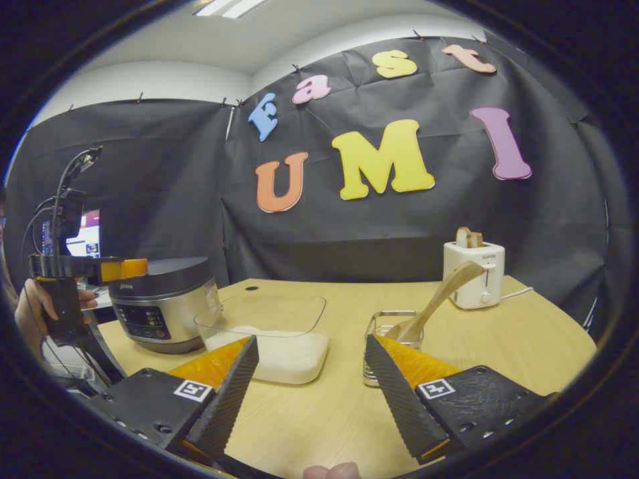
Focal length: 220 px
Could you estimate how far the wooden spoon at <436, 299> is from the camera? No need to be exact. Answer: 21 cm, roughly.
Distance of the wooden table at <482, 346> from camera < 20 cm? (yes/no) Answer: no
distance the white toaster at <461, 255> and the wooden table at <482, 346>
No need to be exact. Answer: It's about 25 cm.
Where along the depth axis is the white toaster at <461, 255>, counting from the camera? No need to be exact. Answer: It's roughly 45 cm from the lens.
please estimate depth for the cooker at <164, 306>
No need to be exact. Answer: Somewhere near 30 cm.
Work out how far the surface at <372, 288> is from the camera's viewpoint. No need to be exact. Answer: Somewhere near 74 cm.
